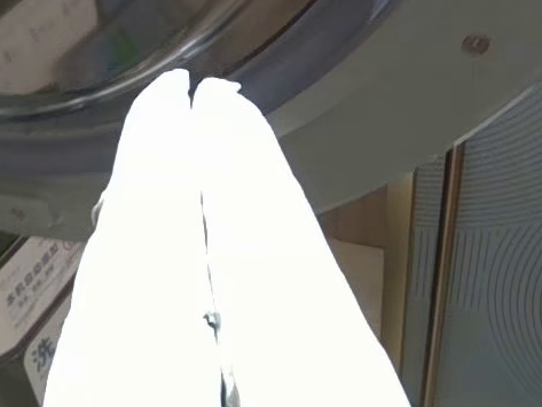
(1) how far is it the spot at (416,287) to the spot at (446,294)
Report lengths in m.
Solution: 0.06
(2) how far is it the spot at (462,396) to the spot at (454,349)
Report lengths in m.
Solution: 0.12
(3) Of the spot at (452,214) and the spot at (462,396), which one is farther from the camera?
Solution: spot at (462,396)
(4) Does the gap between the lens and the spot at (454,349) exceed 0.8 metres? Return a boolean.
Solution: True
